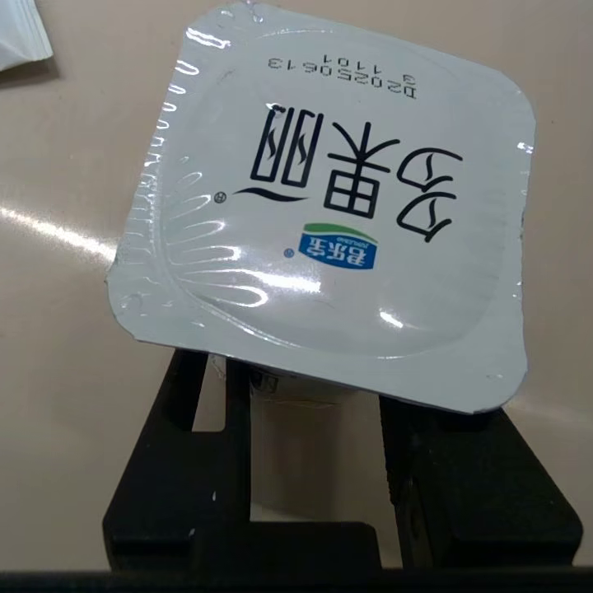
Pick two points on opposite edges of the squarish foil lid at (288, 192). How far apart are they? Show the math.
Real span: about 6.2 cm
Edges: (146, 160), (521, 246)
Apparent span = sqrt((521 - 146)^2 + (246 - 160)^2) = 385 px
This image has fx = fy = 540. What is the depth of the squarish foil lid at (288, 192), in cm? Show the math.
Distance = focal length * real span / apparent span = 540 * 6.2 / 385 = 8.7 cm
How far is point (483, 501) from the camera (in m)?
0.073
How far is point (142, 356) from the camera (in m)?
0.140
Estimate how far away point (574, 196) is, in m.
0.161
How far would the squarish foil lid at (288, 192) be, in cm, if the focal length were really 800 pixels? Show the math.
Distance = focal length * real span / apparent span = 800 * 6.2 / 385 = 12.9 cm
